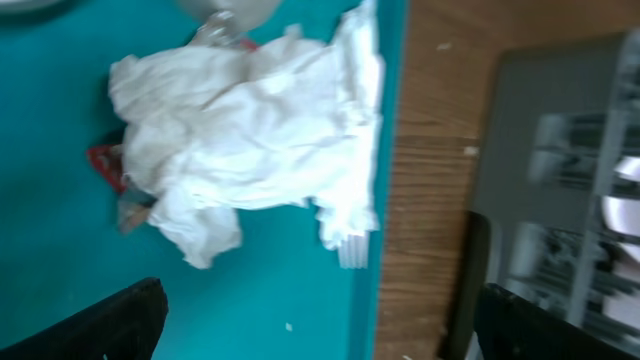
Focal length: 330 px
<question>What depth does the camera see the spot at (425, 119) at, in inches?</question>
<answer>~11.3in</answer>
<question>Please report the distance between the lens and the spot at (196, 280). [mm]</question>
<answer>~198mm</answer>
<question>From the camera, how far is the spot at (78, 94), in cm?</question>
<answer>~16.0cm</answer>
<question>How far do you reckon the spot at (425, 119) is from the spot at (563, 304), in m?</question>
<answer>~0.185m</answer>
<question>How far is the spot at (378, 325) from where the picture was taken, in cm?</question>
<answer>~28.6cm</answer>
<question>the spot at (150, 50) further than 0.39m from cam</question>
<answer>no</answer>
